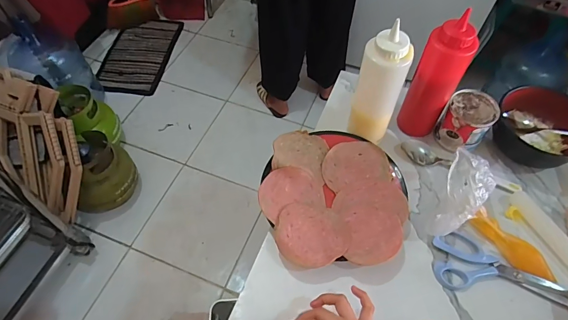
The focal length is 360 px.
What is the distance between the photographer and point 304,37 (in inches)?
56.78

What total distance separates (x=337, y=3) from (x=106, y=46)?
1.385 meters

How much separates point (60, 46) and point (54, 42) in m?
0.029

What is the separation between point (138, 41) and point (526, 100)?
1931mm

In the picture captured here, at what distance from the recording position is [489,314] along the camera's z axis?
466 mm

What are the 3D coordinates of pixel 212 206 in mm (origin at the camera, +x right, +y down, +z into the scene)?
(-284, 184, 1421)

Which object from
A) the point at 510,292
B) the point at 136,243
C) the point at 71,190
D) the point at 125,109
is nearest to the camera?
the point at 510,292

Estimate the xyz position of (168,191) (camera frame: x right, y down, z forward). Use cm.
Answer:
(-48.7, 13.2, 150.7)

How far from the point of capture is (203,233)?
4.593 ft

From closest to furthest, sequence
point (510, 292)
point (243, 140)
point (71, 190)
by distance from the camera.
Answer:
point (510, 292)
point (71, 190)
point (243, 140)

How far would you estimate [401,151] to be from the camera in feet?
1.993

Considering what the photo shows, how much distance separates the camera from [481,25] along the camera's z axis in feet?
4.879

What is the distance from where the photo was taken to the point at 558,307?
46.8cm

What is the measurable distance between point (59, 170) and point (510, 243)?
129.2cm

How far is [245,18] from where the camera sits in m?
2.047

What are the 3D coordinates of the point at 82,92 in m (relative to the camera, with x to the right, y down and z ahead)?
(-0.855, -0.284, 1.517)

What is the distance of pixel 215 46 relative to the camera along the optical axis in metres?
1.984

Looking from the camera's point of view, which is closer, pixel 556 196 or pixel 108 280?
pixel 556 196

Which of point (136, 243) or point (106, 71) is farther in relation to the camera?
point (106, 71)

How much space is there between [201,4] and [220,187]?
50.89 inches

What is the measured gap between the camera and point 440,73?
0.520 metres

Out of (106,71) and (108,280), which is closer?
(108,280)

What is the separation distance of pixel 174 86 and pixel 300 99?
665mm
